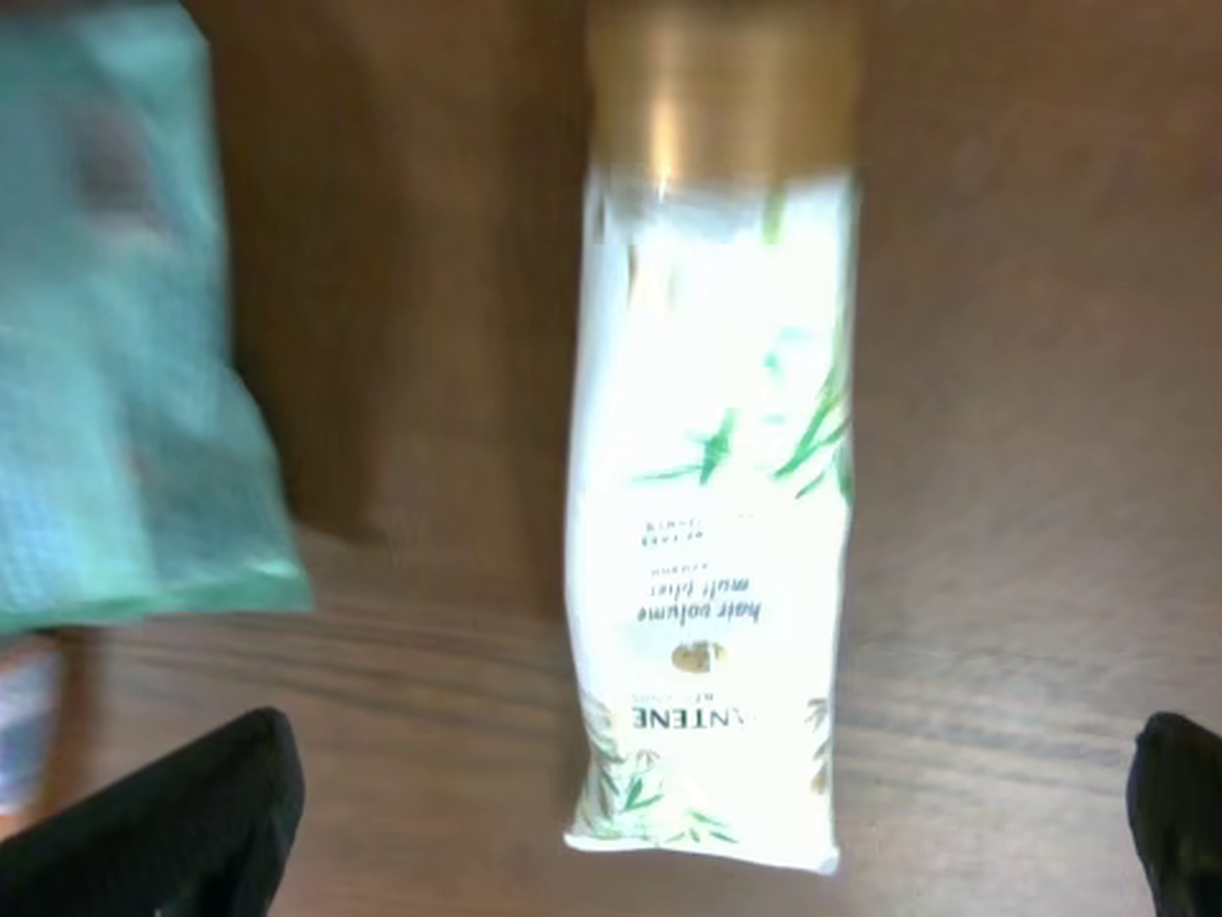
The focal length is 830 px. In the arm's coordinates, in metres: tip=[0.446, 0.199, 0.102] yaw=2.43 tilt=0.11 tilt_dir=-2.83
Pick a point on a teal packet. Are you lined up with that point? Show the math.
Teal packet: at (92, 513)
Where the gripper would land: (682, 457)
Gap right in the picture ≈ -0.107 m
Gap up in the picture ≈ 0.005 m (measured in the arm's xy plane; from this camera angle, the point appears below the landing spot)
Picture right, in the arm's axes = (cos(yaw), sin(yaw)) = (cos(2.43), sin(2.43)) = (-0.757, 0.653)
Picture up, in the arm's axes = (-sin(yaw), cos(yaw)) = (-0.653, -0.757)
Move = gap right · picture right + gap up · picture up = -0.107 · (-0.757, 0.653) + 0.005 · (-0.653, -0.757) = (0.078, -0.074) m
Target = tip + move = (0.446, 0.199) + (0.078, -0.074) = (0.524, 0.125) m
Distance to move = √(0.078² + (-0.074)²) = 0.108 m
Lined up (within 0.02 m)? 0.108 ≥ 0.02, so no
